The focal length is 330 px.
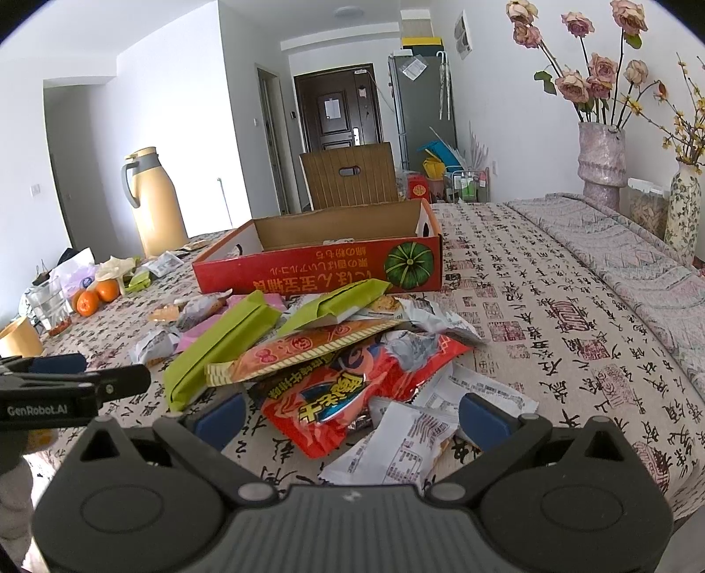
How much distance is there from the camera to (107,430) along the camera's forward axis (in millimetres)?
64

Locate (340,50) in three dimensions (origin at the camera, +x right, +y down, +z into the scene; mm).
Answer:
(-192, -3840, 3554)

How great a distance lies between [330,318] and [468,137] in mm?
2660

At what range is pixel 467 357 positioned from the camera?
0.906ft

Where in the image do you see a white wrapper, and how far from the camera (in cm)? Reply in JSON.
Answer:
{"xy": [397, 445], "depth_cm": 17.8}

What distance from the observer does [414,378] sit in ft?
0.734

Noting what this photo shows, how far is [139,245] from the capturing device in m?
3.068

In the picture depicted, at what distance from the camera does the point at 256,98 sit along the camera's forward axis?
2855 mm

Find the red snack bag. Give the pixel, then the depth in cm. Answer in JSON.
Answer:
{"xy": [348, 397], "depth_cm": 21.0}

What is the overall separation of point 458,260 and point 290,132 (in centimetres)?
426.4

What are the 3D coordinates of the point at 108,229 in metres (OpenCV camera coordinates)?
(-2.890, -1.048, 2.971)

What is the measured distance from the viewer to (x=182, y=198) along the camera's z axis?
2.778 m

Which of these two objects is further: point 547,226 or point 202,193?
point 202,193

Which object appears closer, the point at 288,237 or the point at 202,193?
the point at 288,237

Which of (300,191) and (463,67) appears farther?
(300,191)

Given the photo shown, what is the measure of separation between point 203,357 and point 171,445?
22.1 centimetres

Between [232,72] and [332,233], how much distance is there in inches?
116.03

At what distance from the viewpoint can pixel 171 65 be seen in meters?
2.056

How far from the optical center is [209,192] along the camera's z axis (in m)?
2.745
